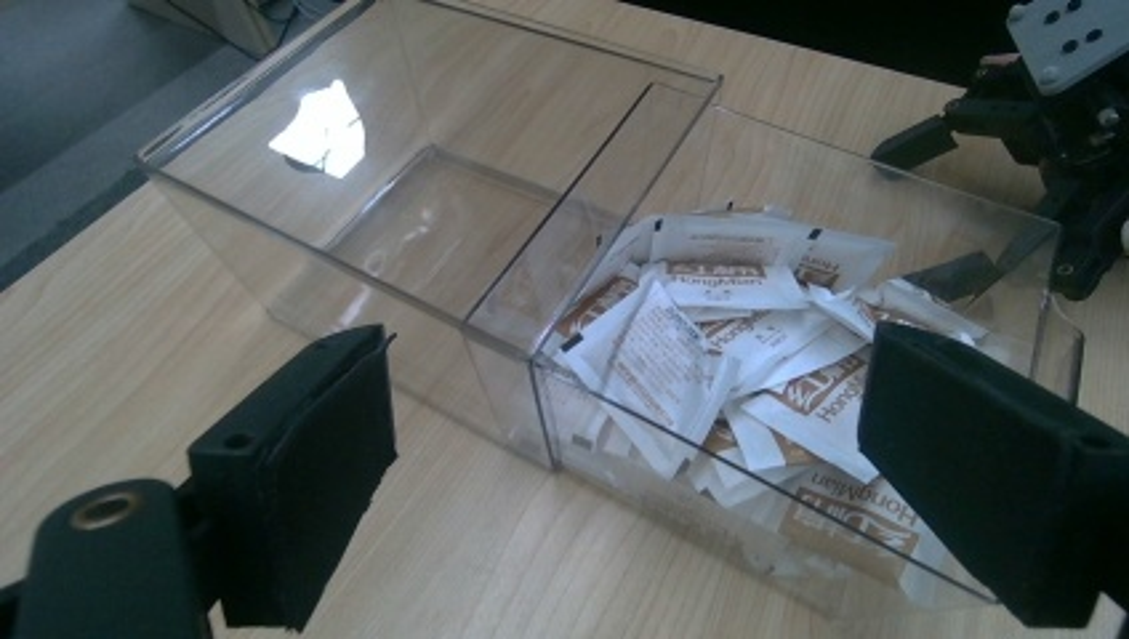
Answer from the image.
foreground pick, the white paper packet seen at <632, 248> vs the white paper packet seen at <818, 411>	white paper packet seen at <818, 411>
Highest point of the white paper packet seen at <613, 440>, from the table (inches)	2.1
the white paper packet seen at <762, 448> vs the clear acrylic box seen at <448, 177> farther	clear acrylic box
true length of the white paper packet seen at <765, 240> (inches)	2.5
